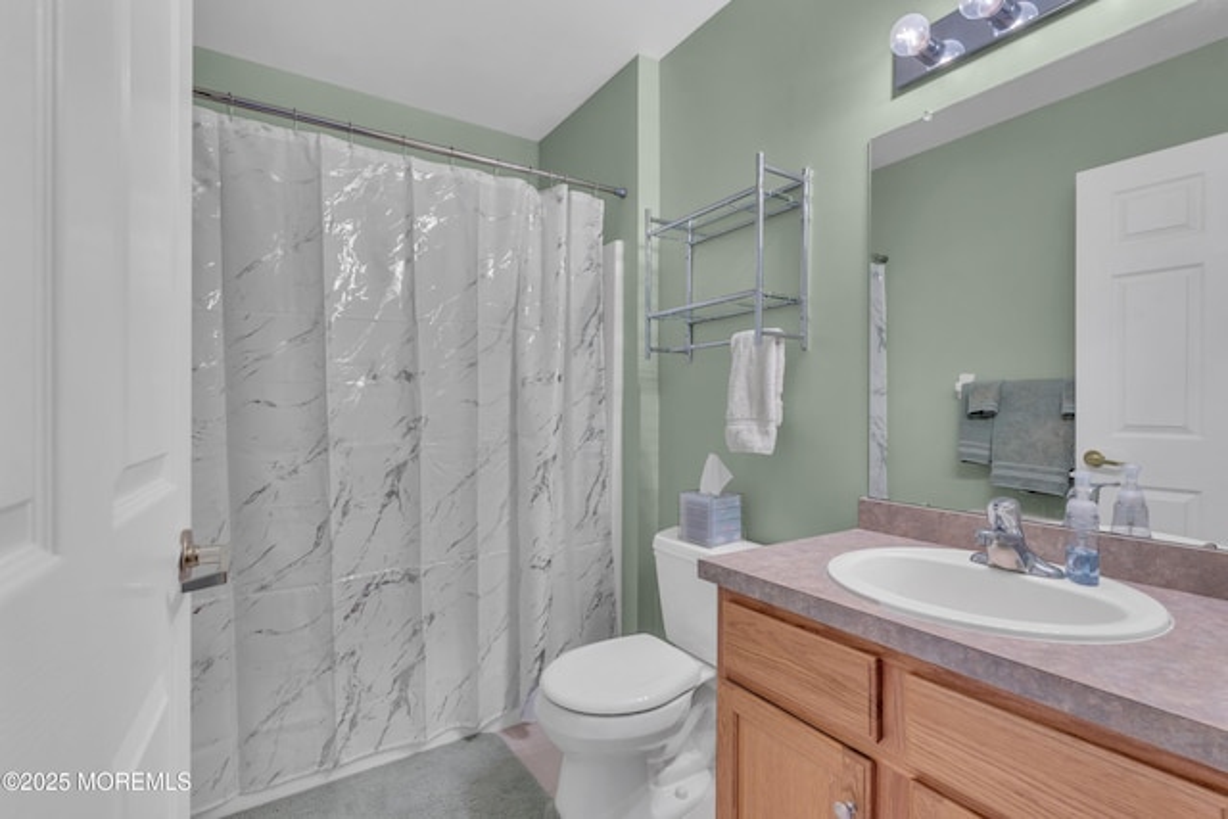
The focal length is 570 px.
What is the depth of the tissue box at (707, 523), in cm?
172.4
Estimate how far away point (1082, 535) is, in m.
0.996
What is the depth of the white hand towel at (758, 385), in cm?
159.9
